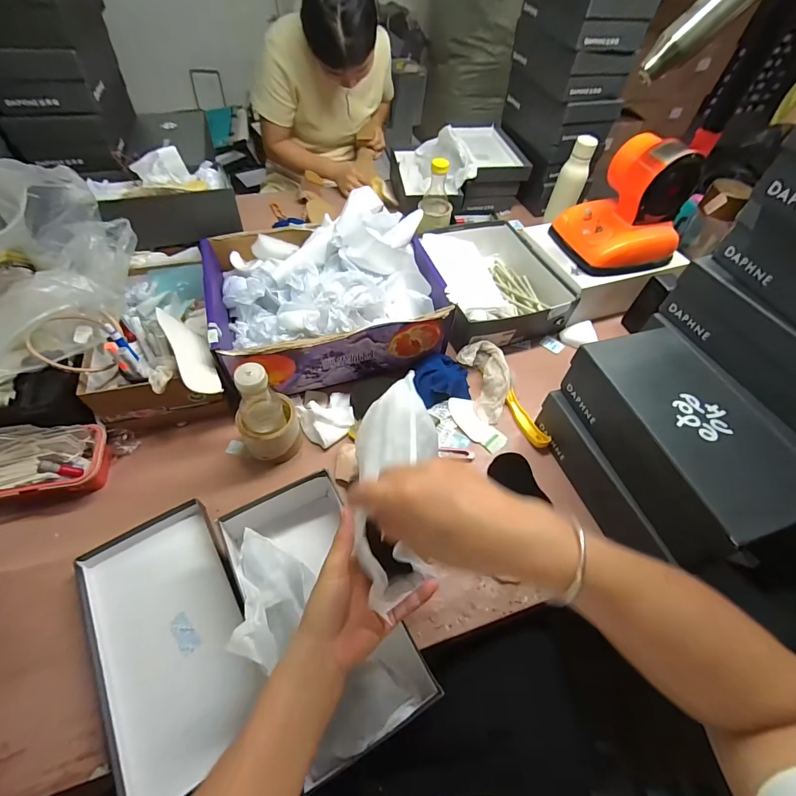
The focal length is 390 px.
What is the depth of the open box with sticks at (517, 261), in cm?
85.2
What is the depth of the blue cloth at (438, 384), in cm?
73.0
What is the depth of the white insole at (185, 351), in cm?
60.1
